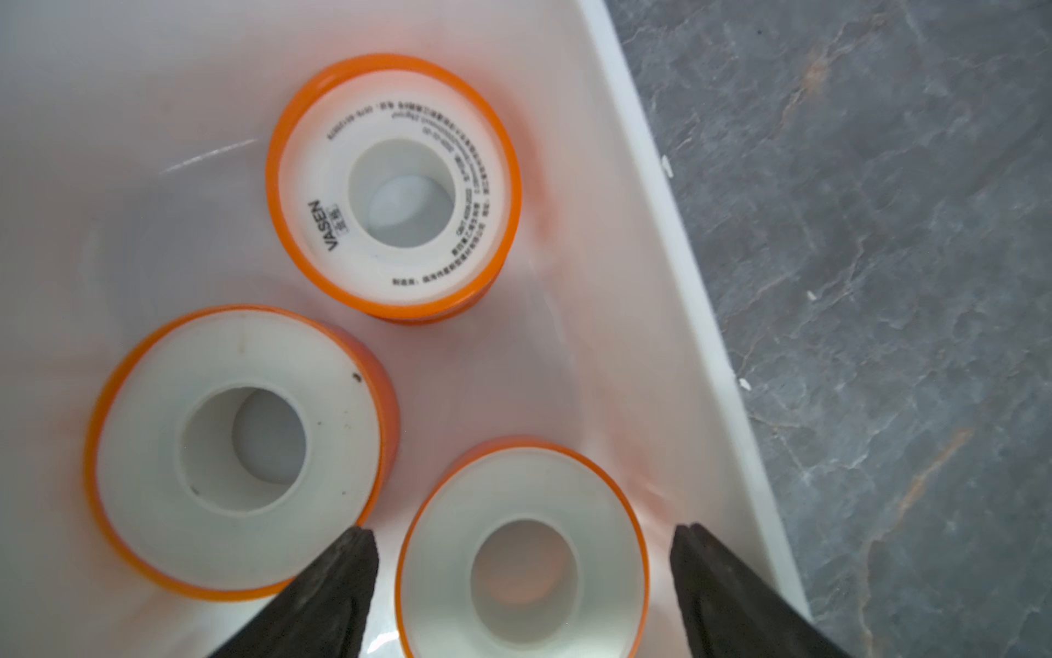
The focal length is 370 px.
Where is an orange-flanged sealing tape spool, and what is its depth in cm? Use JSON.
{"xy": [392, 165], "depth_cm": 11.5}
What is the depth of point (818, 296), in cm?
16.0
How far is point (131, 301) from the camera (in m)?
0.115
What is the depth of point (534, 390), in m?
0.134
